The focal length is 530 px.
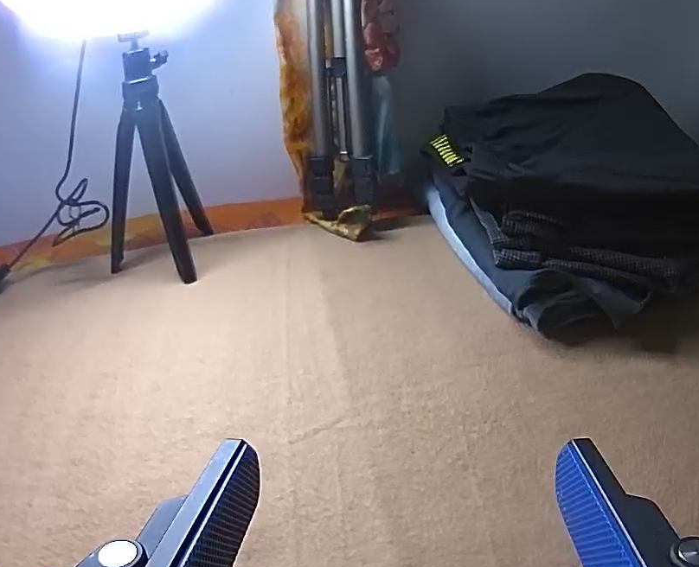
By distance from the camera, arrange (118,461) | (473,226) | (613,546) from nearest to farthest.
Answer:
(613,546), (118,461), (473,226)

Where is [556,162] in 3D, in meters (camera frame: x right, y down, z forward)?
(0.150, -0.091, 0.365)

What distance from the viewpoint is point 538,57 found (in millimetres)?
525

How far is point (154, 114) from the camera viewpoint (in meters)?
0.398

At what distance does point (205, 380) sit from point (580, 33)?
0.524 meters

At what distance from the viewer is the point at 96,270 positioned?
46.7 cm

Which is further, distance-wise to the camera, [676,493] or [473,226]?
[473,226]

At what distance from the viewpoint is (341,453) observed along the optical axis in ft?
0.960

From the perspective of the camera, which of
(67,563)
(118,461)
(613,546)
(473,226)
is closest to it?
(613,546)

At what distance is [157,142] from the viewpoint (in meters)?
0.405

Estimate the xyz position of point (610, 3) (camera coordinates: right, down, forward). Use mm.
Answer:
(287, -328, 497)

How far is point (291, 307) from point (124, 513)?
203 millimetres

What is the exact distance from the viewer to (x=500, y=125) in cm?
46.5

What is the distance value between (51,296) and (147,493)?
0.251 m

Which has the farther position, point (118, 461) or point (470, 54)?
point (470, 54)

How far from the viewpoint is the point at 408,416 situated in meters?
0.313

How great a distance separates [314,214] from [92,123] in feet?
0.848

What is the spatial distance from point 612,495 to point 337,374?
0.885 feet

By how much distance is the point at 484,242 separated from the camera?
0.404 m

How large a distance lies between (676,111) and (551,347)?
17.47 inches

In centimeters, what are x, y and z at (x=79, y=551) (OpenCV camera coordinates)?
(-15.0, 13.9, 23.4)

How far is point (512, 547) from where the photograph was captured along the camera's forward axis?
0.772 ft

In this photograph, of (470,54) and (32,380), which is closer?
(32,380)
